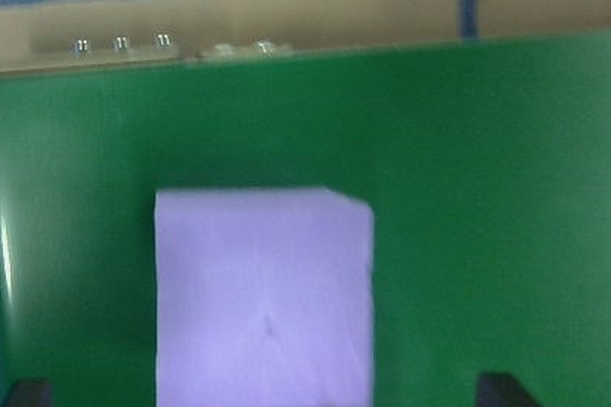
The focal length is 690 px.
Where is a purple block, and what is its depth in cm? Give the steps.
Pixel: (263, 305)
Endpoints: (158, 310), (373, 308)
Size in pixels = √((373 − 158)² + (310 − 308)²) = 215 px
Physical size ≈ 7.2 cm
Distance from the camera = focal length × physical size ÷ size in pixels = 690 × 7.2 ÷ 215 = 23.1 cm
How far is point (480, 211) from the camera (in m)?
0.246
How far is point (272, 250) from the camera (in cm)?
22.9
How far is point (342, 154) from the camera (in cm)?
24.2
